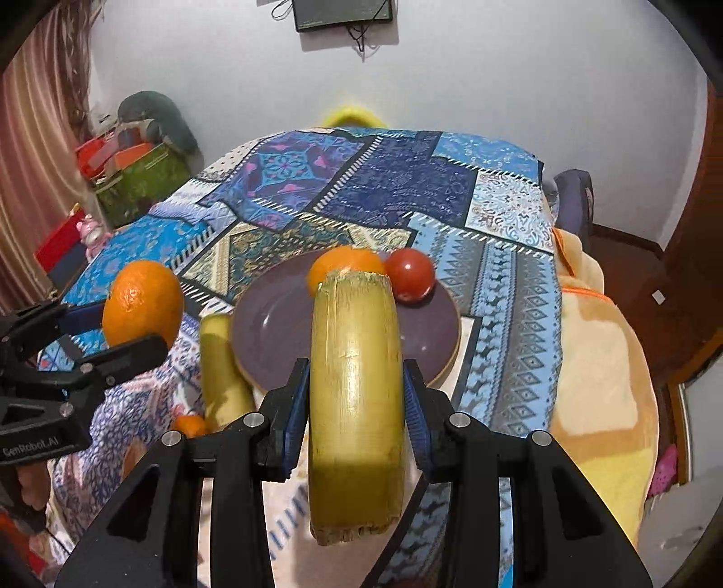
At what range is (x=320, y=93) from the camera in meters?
0.99

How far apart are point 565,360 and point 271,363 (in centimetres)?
24.7

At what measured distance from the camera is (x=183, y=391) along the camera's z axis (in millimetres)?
200

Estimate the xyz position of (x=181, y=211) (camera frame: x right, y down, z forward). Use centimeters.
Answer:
(-28.1, -14.4, 37.8)

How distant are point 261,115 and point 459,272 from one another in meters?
1.31

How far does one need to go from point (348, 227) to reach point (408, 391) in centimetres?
28.1

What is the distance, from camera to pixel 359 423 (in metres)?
0.09

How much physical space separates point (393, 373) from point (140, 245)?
405 mm

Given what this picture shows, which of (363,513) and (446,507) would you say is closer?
(363,513)

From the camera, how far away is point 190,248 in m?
0.31

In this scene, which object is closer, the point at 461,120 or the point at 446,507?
the point at 446,507

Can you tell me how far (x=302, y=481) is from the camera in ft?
0.50

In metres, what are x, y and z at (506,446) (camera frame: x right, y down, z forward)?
(0.045, 0.043, 0.065)

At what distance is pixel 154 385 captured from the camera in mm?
206

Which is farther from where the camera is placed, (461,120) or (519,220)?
(461,120)

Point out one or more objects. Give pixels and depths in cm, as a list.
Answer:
- brown plate (270, 326): 23.7 cm

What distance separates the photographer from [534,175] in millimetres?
352

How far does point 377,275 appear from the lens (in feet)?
0.39
